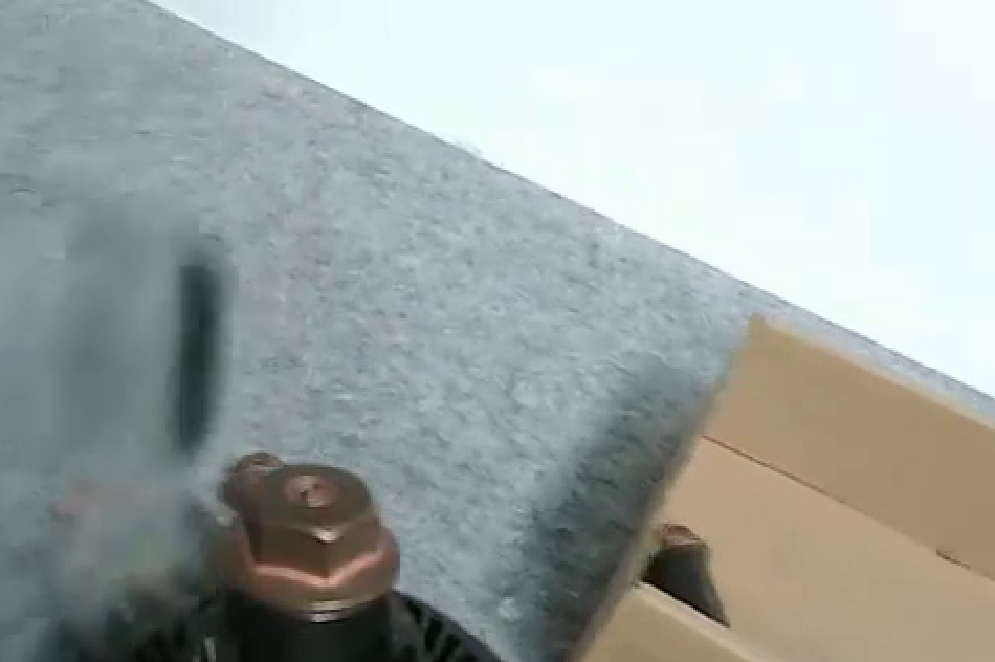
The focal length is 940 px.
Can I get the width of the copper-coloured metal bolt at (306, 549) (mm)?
19

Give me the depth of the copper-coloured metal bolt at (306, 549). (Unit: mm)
97

